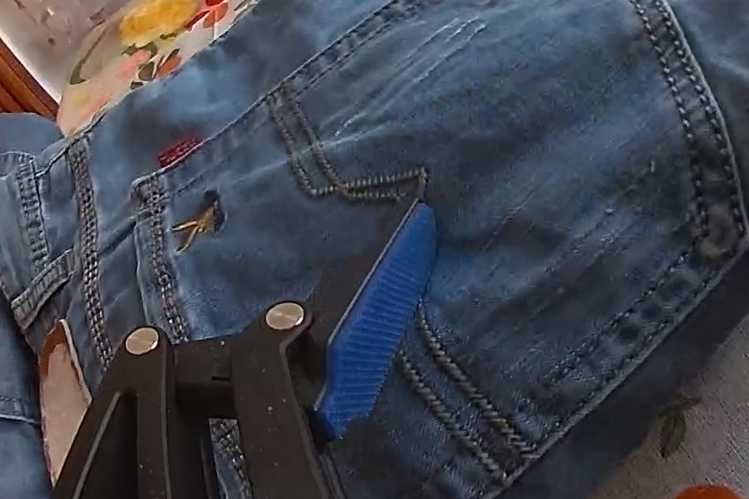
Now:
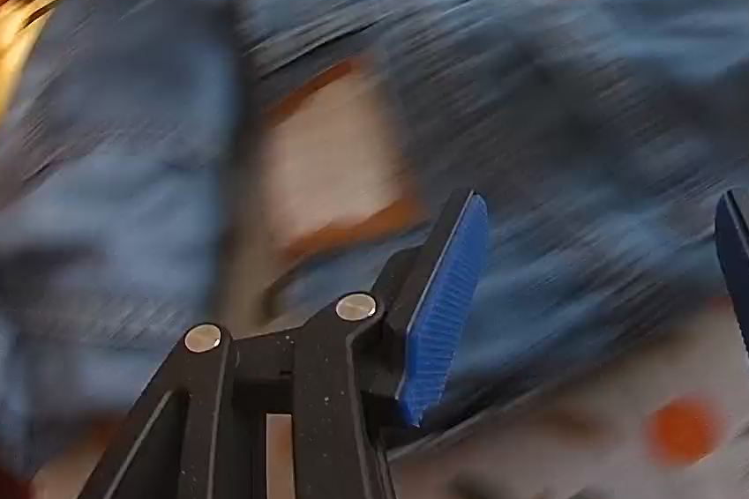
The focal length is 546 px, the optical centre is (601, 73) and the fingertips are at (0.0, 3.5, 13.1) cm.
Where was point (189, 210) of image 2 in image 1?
[16, 461]
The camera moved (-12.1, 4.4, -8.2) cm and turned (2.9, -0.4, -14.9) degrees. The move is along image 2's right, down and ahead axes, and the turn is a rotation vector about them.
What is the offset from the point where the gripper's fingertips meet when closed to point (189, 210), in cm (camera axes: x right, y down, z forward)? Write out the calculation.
Same point in image 1: (16, 461)
Lens distortion: too large to triangulate
Estimated depth: about 14.0 cm
Right of the camera: about -13.8 cm
Down from the camera: about 4.6 cm
Offset = (right, down, depth) - fingertips = (-13.8, 4.6, 14.0) - (0.0, 3.5, 13.1) = (-13.8, 1.1, 0.9) cm
Between the fingers? no
